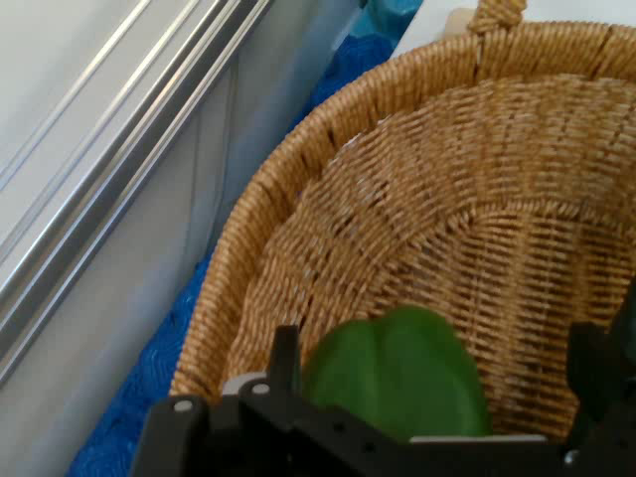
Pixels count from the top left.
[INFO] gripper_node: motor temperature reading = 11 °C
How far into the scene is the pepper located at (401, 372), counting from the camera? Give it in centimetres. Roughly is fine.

20 cm

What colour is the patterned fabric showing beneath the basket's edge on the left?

Bright blue

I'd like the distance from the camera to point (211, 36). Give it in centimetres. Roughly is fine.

41 cm

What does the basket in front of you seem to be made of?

It seems to be made of woven wicker or a similar natural-looking fibre.

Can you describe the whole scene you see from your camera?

A round wicker basket fills most of the view, with a green, pepper-like object inside it near the black gripper at the bottom. To the left is a pale, silvery surface with long parallel ridges. Some blue patterned material shows between that surface and the basket.

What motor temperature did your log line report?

11 °C

